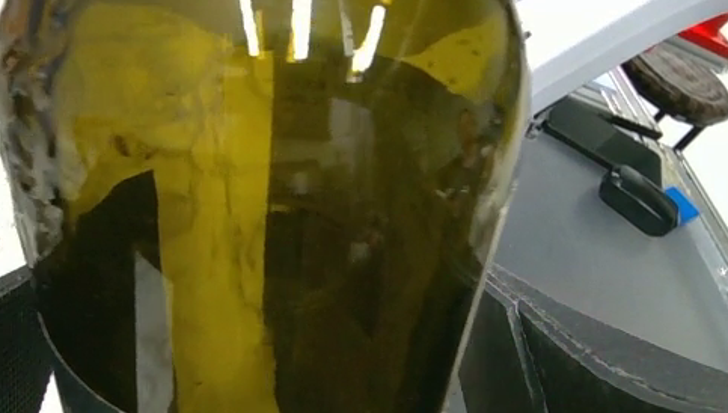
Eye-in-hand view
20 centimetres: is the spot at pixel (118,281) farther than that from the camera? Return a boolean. false
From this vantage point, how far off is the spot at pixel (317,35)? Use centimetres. 7 centimetres
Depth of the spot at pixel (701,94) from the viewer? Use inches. 65 inches
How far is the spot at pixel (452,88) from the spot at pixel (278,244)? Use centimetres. 3 centimetres
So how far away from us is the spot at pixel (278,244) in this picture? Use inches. 3 inches
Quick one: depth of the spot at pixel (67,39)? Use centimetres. 7 centimetres
